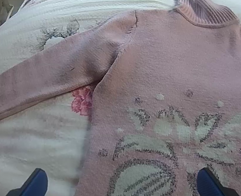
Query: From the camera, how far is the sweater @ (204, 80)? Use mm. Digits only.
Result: 288
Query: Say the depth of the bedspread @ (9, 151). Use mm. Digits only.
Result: 250
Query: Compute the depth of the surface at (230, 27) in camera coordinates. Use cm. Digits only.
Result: 34.5
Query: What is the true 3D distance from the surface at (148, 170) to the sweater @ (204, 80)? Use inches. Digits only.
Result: 7.2
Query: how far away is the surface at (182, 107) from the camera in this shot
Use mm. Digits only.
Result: 262
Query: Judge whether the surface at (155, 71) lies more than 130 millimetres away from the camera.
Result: Yes
